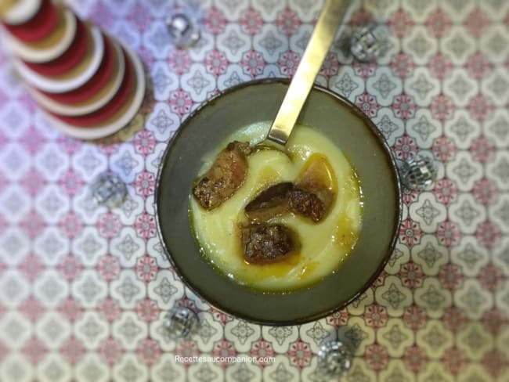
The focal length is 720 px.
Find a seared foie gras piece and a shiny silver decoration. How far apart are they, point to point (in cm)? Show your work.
Seared foie gras piece: at (314, 189), depth: about 46.7 cm
Shiny silver decoration: at (183, 27), depth: about 50.8 cm
Offset across the image: about 14.4 cm
Depth offset = 50.8 - 46.7 = 4.1 cm
Total distance = sqrt(offset across the image^2 + depth offset^2) = sqrt(14.4^2 + 4.1^2) = 15.0 cm
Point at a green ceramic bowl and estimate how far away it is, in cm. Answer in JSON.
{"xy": [343, 136], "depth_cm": 46.8}
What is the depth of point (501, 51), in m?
0.514
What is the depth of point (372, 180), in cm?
46.4
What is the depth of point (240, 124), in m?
0.477
